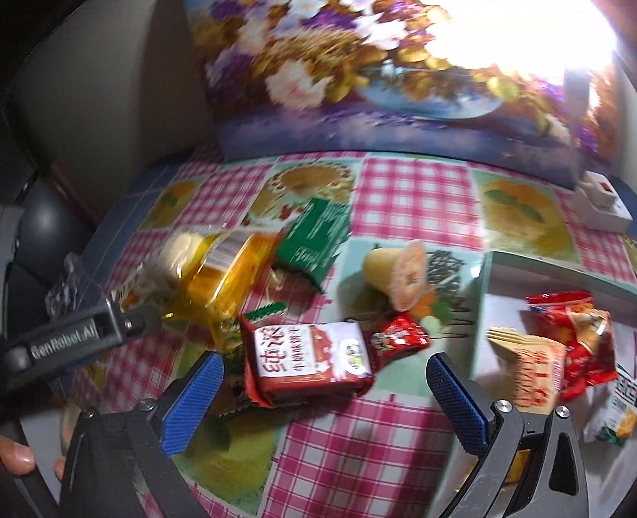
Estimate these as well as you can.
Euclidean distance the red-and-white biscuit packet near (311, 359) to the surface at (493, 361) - 12.2 centimeters
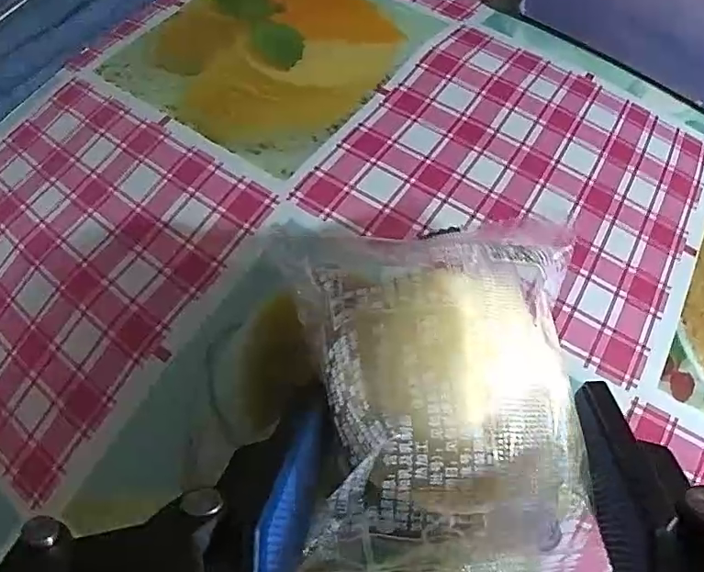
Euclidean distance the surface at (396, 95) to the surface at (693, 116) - 13.2 centimeters
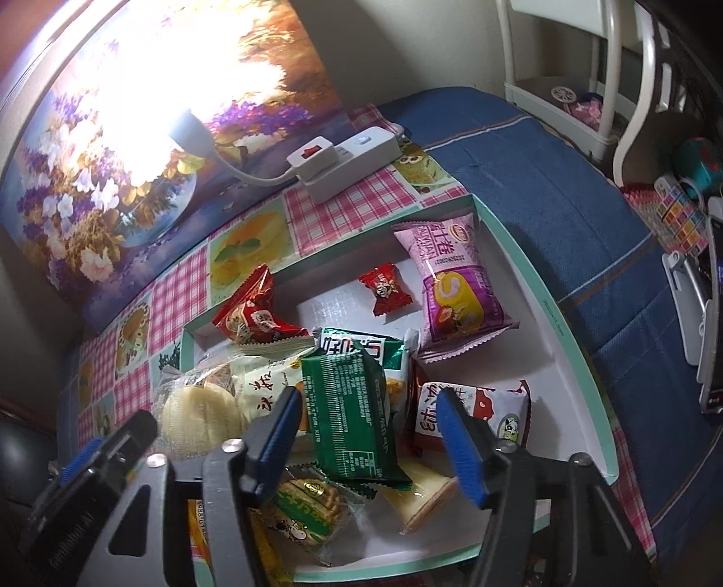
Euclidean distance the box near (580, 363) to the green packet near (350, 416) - 13.9 centimeters
